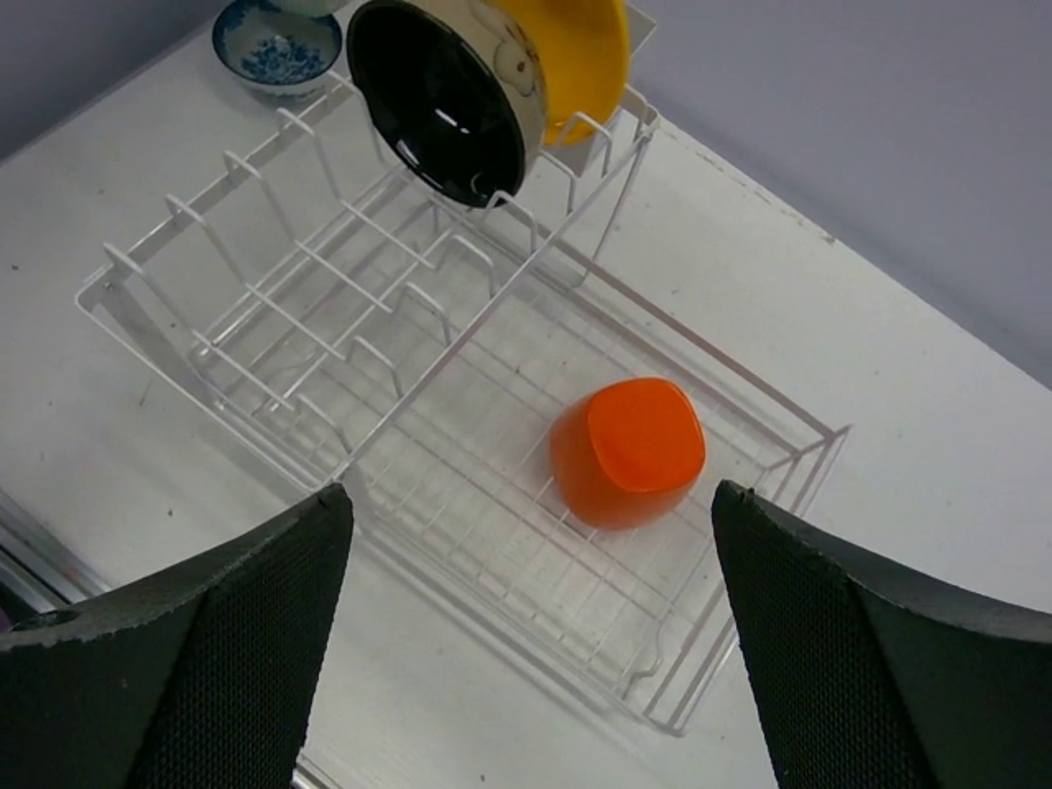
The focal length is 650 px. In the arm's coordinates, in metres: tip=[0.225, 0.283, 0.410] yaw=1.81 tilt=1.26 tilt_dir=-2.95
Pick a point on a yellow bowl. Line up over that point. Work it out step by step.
Yellow bowl: pixel (579, 36)
Where the gripper would land: (468, 607)
Gap right in the picture ≈ 0.039 m
Gap up in the picture ≈ 0.292 m
Picture right, in the arm's axes = (cos(yaw), sin(yaw)) = (cos(1.81), sin(1.81)) = (-0.237, 0.972)
Picture up, in the arm's axes = (-sin(yaw), cos(yaw)) = (-0.972, -0.237)
Move = gap right · picture right + gap up · picture up = 0.039 · (-0.237, 0.972) + 0.292 · (-0.972, -0.237) = (-0.293, -0.031) m
New position = tip + move = (0.225, 0.283) + (-0.293, -0.031) = (-0.068, 0.252) m
Distance to move = √((-0.293)² + (-0.031)²) = 0.295 m
Already lined up (within 0.02 m)? 0.295 ≥ 0.02, so no
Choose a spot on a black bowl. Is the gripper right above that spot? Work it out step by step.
Black bowl: pixel (439, 107)
Where the gripper would land: (468, 607)
Gap right in the picture ≈ -0.037 m
Gap up in the picture ≈ 0.243 m
Picture right, in the arm's axes = (cos(yaw), sin(yaw)) = (cos(1.81), sin(1.81)) = (-0.237, 0.972)
Picture up, in the arm's axes = (-sin(yaw), cos(yaw)) = (-0.972, -0.237)
Move = gap right · picture right + gap up · picture up = -0.037 · (-0.237, 0.972) + 0.243 · (-0.972, -0.237) = (-0.227, -0.094) m
New position = tip + move = (0.225, 0.283) + (-0.227, -0.094) = (-0.002, 0.189) m
Distance to move = √((-0.227)² + (-0.094)²) = 0.246 m
Lined up (within 0.02 m)? 0.246 ≥ 0.02, so no
